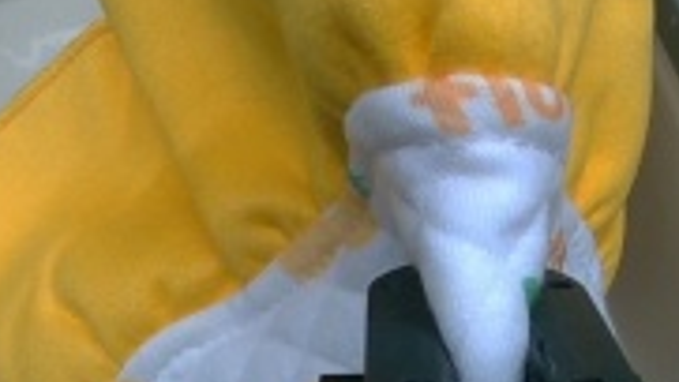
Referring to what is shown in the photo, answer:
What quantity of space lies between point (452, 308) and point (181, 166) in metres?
0.069

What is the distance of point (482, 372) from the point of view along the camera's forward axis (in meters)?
0.081

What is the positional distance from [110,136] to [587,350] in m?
0.118

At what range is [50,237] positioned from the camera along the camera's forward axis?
0.168 m

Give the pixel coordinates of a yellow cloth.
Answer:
(343, 43)

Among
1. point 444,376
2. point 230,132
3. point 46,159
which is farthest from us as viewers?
point 46,159

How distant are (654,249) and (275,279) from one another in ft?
0.318

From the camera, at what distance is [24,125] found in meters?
0.177

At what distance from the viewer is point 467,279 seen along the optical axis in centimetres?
8.2

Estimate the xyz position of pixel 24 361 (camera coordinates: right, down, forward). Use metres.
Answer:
(-0.061, 0.034, 0.160)

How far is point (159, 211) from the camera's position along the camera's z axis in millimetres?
157

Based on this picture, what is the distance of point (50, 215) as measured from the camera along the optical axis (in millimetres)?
171

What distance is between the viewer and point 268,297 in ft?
0.402

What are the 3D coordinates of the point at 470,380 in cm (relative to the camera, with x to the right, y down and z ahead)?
(1.3, 1.9, 8.1)

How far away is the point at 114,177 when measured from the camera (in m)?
0.168

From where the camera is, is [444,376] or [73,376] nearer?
[444,376]

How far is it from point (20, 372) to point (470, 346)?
11.2 centimetres
